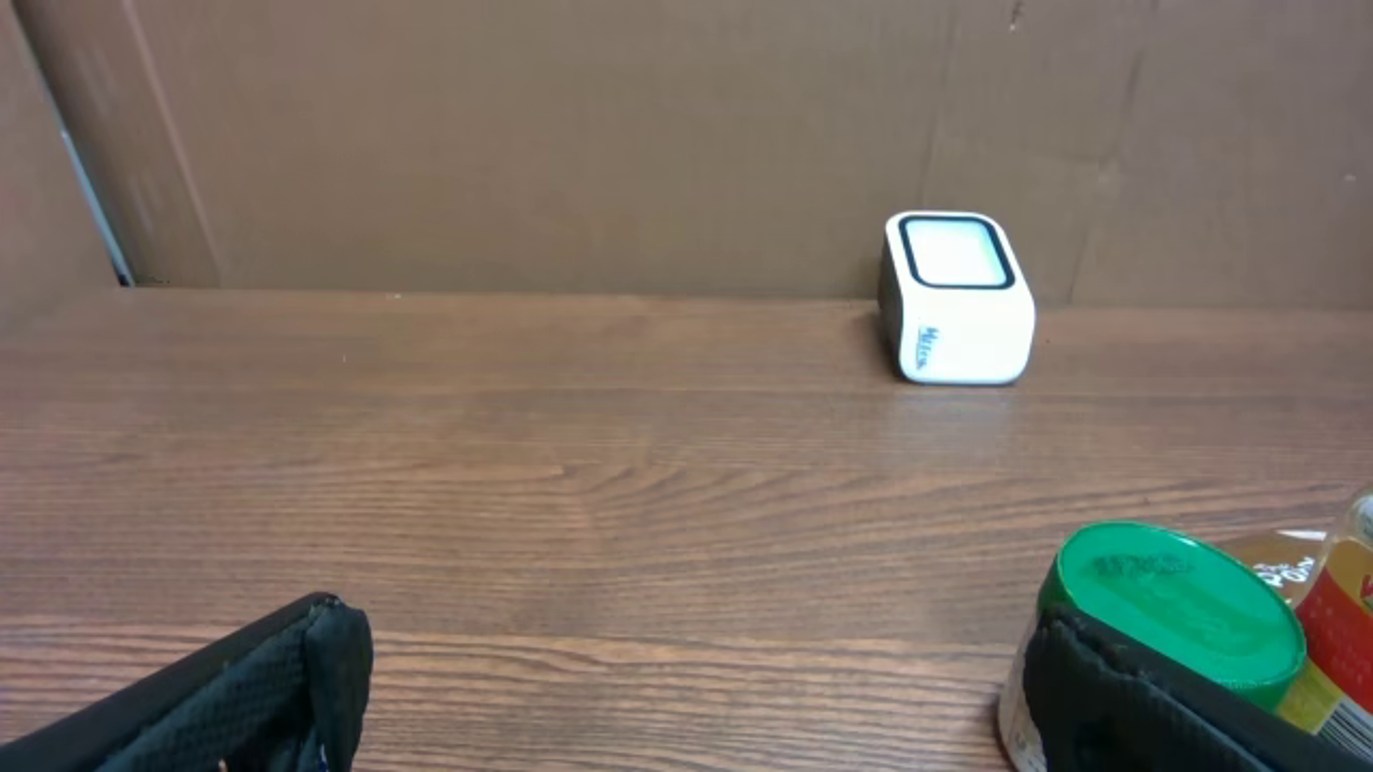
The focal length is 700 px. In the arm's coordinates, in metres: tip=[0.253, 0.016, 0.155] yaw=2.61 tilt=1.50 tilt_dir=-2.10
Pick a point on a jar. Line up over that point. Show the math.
Jar: at (1178, 607)
Going straight down, the gripper lands: below the picture
Gap right in the picture ≈ 0.152 m
Gap up in the picture ≈ 0.083 m
Picture right, in the arm's axes = (cos(yaw), sin(yaw)) = (cos(2.61), sin(2.61)) = (-0.862, 0.507)
Picture up, in the arm's axes = (-sin(yaw), cos(yaw)) = (-0.507, -0.862)
Move = gap right * picture right + gap up * picture up = 0.152 * (-0.862, 0.507) + 0.083 * (-0.507, -0.862) = (-0.173, 0.006) m
New position = tip + move = (0.253, 0.016) + (-0.173, 0.006) = (0.080, 0.022) m
Distance to move = sqrt((-0.173)^2 + 0.006^2) = 0.173 m
Already lined up (within 0.02 m)? 0.173 >= 0.02, so no
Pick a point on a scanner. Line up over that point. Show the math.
Scanner: at (957, 299)
Going straight down, the gripper lands: below the picture
Gap right in the picture ≈ 0.184 m
Gap up in the picture ≈ 0.372 m
Picture right, in the arm's axes = (cos(yaw), sin(yaw)) = (cos(2.61), sin(2.61)) = (-0.862, 0.507)
Picture up, in the arm's axes = (-sin(yaw), cos(yaw)) = (-0.507, -0.862)
Move = gap right * picture right + gap up * picture up = 0.184 * (-0.862, 0.507) + 0.372 * (-0.507, -0.862) = (-0.347, -0.227) m
New position = tip + move = (0.253, 0.016) + (-0.347, -0.227) = (-0.094, -0.211) m
Distance to move = sqrt((-0.347)^2 + (-0.227)^2) = 0.415 m
Already lined up (within 0.02 m)? 0.415 >= 0.02, so no
